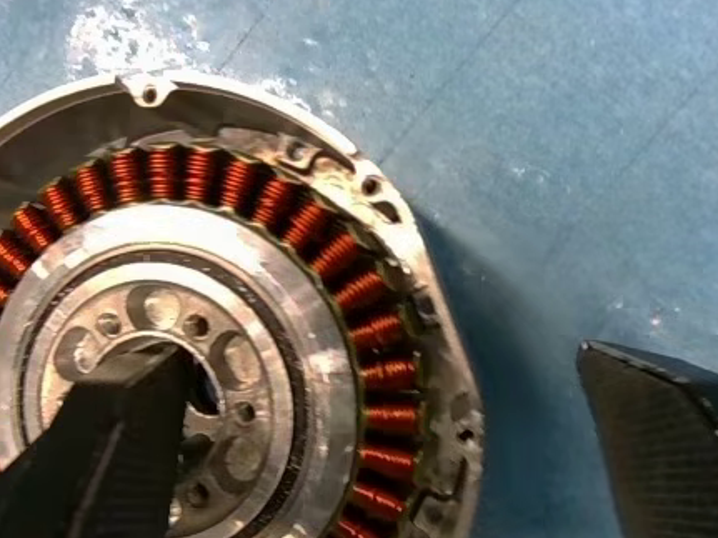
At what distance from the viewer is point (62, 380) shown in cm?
10.1

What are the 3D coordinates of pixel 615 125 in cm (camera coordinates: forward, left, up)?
(10.9, -4.1, 2.3)

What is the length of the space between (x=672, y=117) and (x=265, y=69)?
7.0 cm

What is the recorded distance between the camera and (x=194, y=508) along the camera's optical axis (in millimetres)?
96

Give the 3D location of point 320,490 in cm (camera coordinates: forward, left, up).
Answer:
(9.2, 0.5, -3.2)

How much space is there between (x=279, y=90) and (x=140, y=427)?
6.9cm

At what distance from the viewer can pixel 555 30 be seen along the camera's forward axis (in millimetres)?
112

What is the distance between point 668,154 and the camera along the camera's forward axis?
107mm

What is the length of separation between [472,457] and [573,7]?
0.248ft

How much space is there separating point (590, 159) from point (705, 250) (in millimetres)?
23

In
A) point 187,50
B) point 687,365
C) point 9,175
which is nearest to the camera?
point 687,365

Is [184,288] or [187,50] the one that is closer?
[184,288]

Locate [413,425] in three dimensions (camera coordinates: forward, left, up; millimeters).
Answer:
(91, -8, -22)

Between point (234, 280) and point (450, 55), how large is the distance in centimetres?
5.6

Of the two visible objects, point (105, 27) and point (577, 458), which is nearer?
point (577, 458)

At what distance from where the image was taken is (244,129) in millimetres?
103

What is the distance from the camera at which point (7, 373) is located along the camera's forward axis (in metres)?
0.103

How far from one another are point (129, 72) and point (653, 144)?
0.097 metres

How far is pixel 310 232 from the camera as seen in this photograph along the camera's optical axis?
0.313 feet

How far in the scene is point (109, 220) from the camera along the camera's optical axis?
99 millimetres

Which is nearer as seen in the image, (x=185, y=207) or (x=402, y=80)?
(x=185, y=207)

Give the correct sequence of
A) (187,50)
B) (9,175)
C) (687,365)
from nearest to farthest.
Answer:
(687,365) → (9,175) → (187,50)

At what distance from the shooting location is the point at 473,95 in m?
0.115
